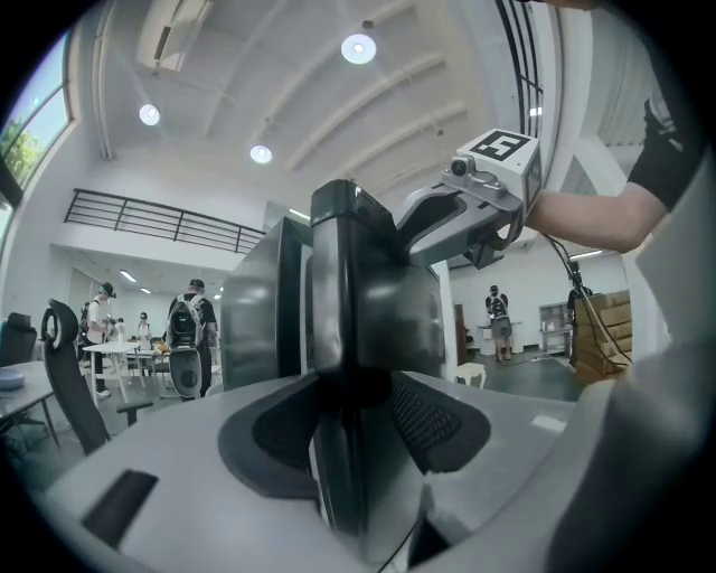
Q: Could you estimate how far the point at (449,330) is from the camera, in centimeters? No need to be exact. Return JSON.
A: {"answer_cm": 201}
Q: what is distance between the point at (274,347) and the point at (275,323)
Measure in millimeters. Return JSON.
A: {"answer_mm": 20}
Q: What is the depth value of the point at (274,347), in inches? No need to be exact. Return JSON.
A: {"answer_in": 5}
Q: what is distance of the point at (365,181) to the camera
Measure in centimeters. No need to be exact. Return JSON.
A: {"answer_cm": 561}
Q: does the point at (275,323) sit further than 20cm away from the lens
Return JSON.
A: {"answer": false}
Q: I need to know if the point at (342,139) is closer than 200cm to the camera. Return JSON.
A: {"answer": false}
